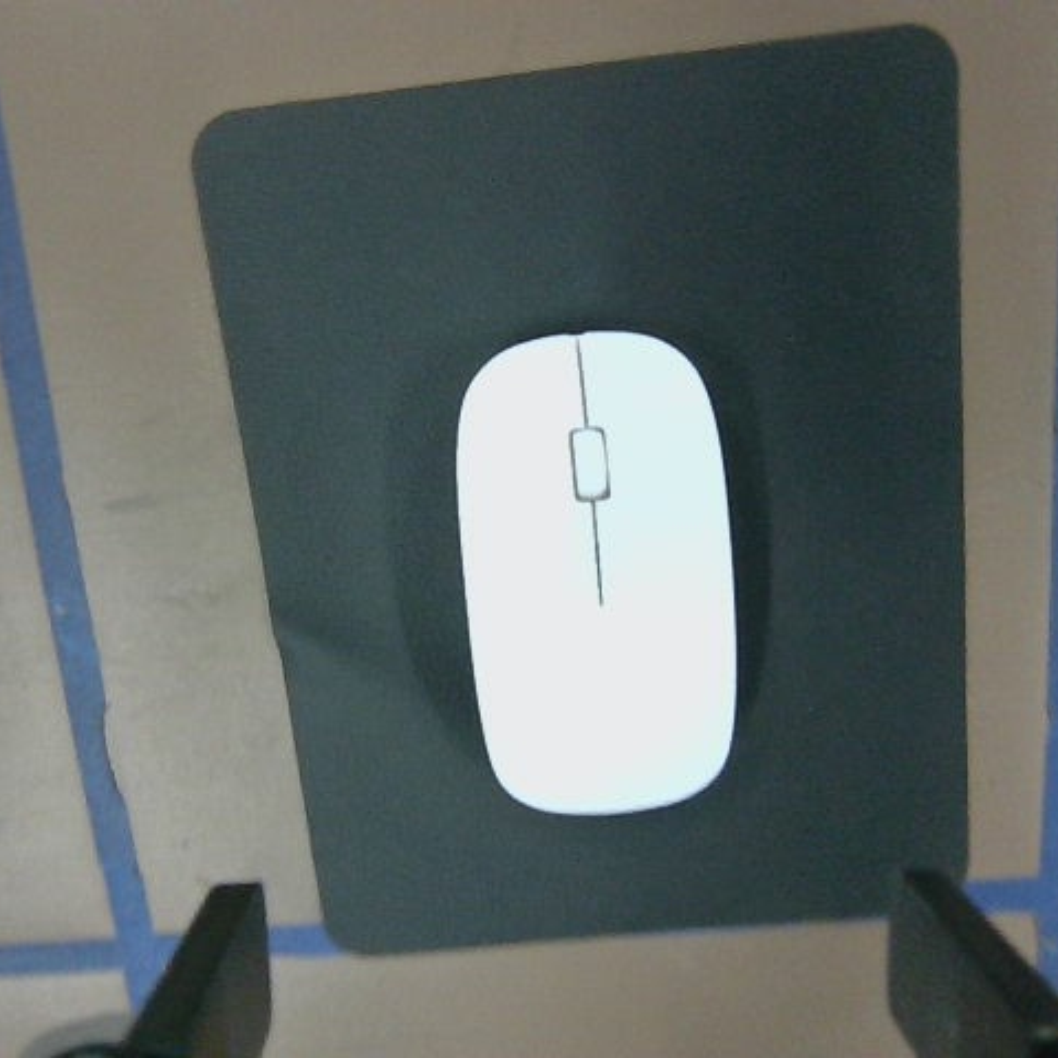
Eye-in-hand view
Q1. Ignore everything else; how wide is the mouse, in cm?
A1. 5.8

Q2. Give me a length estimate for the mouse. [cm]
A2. 11.1

